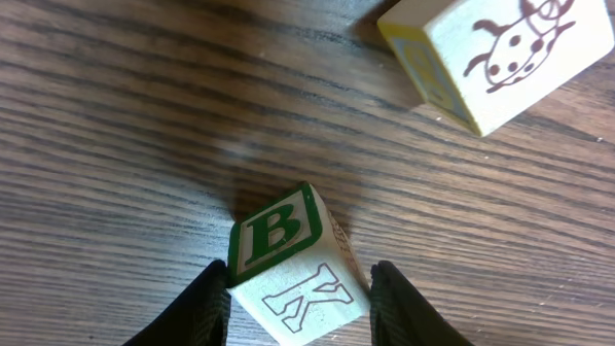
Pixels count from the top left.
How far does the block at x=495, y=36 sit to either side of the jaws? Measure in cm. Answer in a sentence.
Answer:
The sideways correction needed to align the end effector with the block at x=495, y=36 is 4 cm right.
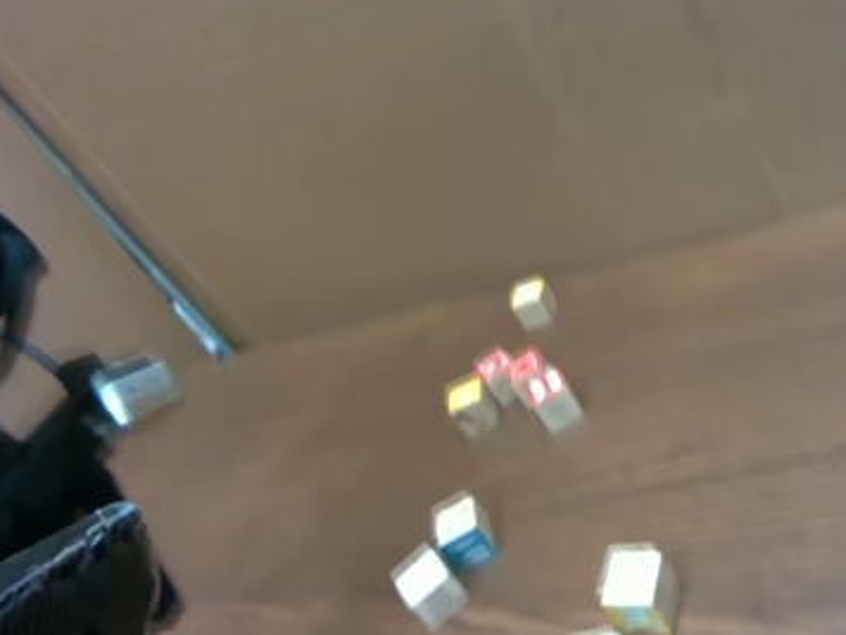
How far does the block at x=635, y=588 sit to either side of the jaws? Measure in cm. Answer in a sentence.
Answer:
The sideways correction needed to align the end effector with the block at x=635, y=588 is 6 cm right.
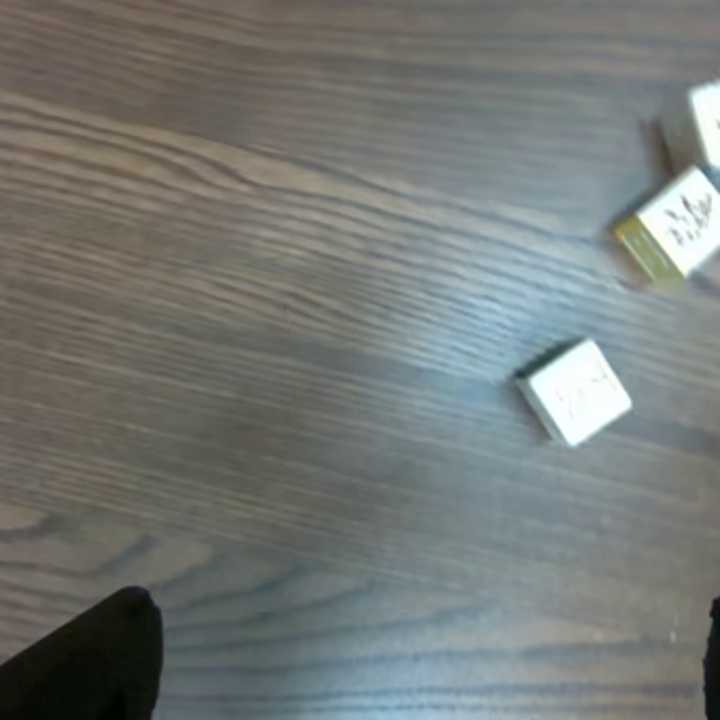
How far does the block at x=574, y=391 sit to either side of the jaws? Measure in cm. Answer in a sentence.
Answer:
The sideways correction needed to align the end effector with the block at x=574, y=391 is 6 cm right.
